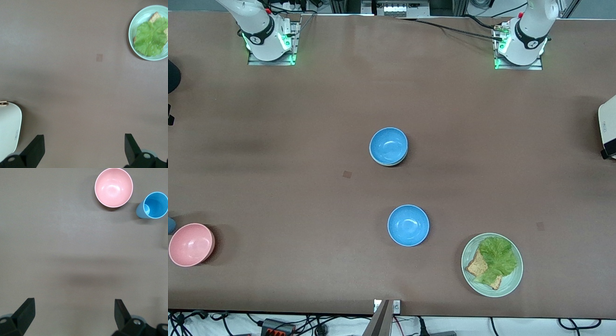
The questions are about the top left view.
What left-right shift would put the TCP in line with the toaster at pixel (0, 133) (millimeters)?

Left 294 millimeters

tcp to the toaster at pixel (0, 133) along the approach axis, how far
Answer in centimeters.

26.2 centimeters

